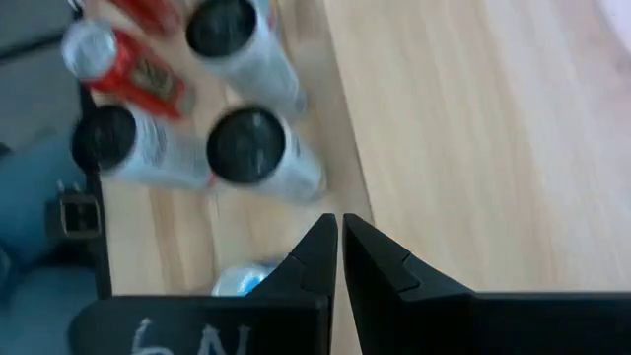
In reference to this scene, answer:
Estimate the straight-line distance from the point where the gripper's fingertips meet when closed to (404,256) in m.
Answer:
0.037

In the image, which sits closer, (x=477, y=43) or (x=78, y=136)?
(x=78, y=136)

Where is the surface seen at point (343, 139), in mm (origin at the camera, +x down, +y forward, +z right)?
(-38, 347, 33)

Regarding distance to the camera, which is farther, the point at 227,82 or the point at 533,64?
the point at 533,64

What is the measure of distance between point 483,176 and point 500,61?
0.342 feet

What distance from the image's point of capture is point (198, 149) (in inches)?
11.70

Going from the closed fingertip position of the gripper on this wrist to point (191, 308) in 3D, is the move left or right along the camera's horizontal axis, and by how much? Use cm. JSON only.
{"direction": "left", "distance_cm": 2.4}

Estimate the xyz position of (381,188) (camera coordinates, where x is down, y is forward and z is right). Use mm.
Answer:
(12, 288, 61)

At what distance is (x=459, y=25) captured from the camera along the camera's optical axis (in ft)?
0.965

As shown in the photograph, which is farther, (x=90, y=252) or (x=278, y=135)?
(x=90, y=252)

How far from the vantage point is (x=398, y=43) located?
0.303m

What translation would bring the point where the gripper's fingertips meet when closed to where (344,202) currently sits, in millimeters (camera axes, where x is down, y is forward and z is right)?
(10, 228, 22)

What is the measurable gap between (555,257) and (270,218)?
0.260m

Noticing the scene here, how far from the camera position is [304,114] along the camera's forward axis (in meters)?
0.357

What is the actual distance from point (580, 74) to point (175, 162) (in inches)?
13.66

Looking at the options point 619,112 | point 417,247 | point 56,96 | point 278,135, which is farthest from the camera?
point 56,96

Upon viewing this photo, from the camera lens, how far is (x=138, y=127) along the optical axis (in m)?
0.222

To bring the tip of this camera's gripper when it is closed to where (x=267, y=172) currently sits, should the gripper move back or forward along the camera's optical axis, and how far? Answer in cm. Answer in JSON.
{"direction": "forward", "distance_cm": 8.6}

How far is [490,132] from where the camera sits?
276 millimetres

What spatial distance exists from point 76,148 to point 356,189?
0.244 m

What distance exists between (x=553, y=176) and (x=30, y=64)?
221.6cm

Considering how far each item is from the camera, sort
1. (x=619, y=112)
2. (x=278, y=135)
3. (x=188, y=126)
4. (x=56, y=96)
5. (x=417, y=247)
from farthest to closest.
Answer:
(x=56, y=96)
(x=188, y=126)
(x=619, y=112)
(x=417, y=247)
(x=278, y=135)

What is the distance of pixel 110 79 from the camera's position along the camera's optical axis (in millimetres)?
279

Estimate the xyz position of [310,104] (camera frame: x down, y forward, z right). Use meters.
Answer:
(-0.080, 0.360, -0.004)

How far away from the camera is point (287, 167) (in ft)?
0.664

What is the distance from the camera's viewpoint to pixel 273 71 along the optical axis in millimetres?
254

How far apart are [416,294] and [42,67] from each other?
2.156 metres
